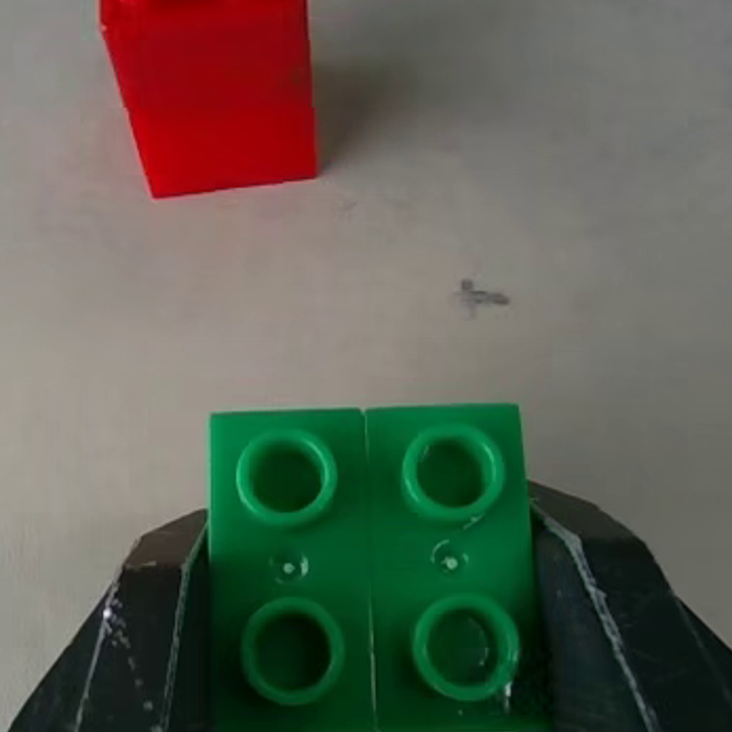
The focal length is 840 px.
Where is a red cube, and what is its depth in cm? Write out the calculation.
Position in the image: (209, 47)
Endpoints: (119, 85), (308, 71)
Size in pixels = √((308 − 119)² + (85 − 71)²) = 190 px
True size ≈ 3.1 cm
Depth = focal length × true size / size in pixels = 840 × 3.1 / 190 = 13.7 cm
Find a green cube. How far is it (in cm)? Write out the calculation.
Position in the image: (290, 669)
Endpoints: (211, 576), (369, 571)
Size in pixels = √((369 − 211)² + (576 − 571)²) = 158 px
True size ≈ 1.6 cm
Depth = focal length × true size / size in pixels = 840 × 1.6 / 158 = 8.5 cm
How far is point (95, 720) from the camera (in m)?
0.065
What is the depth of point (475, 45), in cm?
15.9
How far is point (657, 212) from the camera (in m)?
0.143
